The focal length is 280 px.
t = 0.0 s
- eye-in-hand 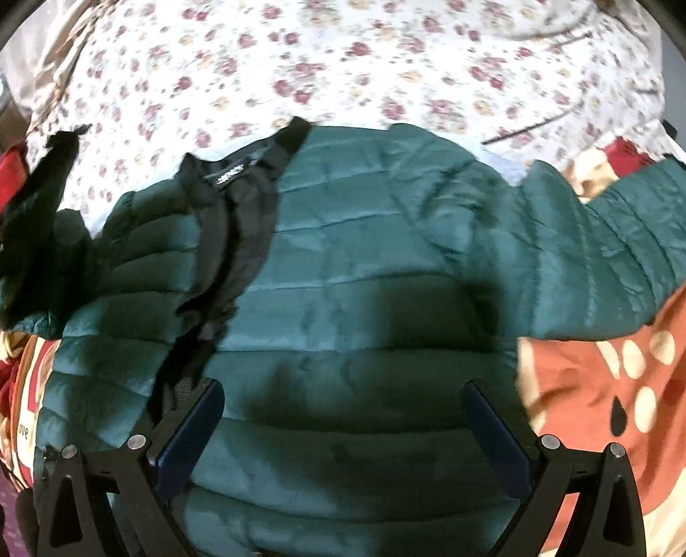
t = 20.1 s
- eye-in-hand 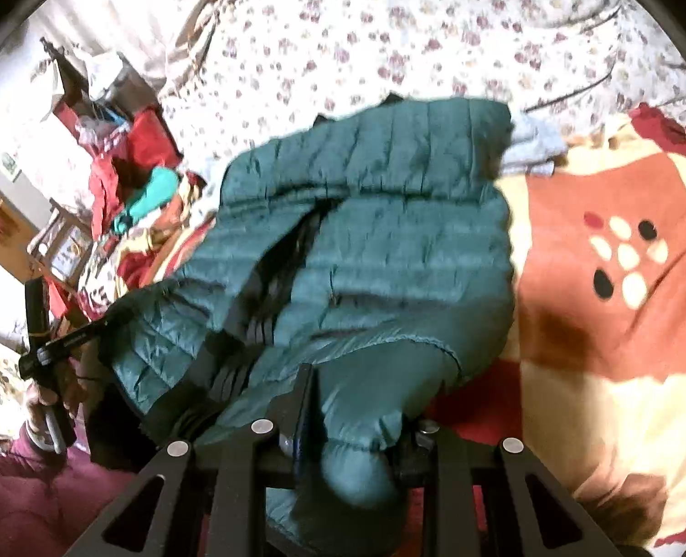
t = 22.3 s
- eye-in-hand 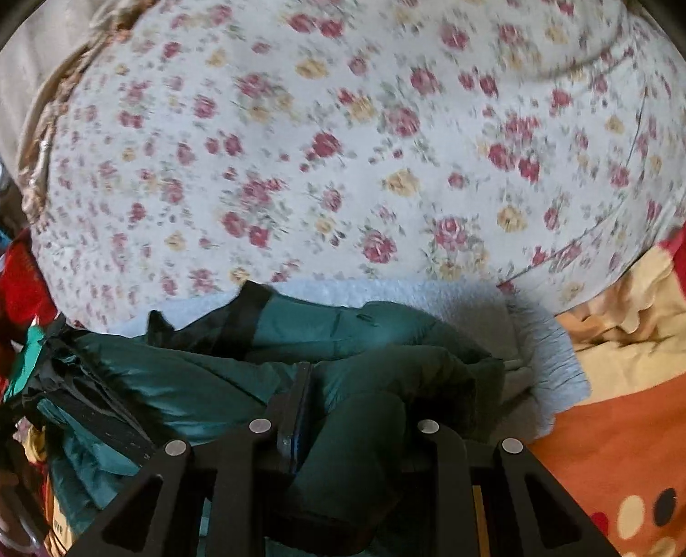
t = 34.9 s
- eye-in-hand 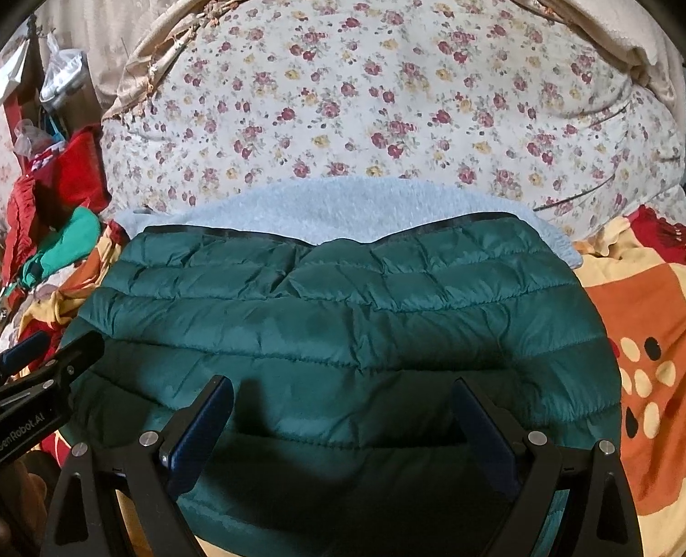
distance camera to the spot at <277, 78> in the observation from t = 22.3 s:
21 centimeters
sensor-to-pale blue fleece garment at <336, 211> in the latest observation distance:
37 centimeters
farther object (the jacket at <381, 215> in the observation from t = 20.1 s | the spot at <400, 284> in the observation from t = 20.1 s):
The jacket at <381, 215> in the observation from t = 20.1 s
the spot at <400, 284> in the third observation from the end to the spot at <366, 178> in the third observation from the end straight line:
14 centimeters
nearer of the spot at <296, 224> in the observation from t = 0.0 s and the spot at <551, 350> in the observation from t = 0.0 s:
The spot at <551, 350> in the observation from t = 0.0 s
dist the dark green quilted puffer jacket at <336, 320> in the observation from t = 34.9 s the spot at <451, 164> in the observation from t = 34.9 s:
33 centimeters
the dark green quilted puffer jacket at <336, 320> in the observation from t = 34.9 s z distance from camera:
17 centimeters
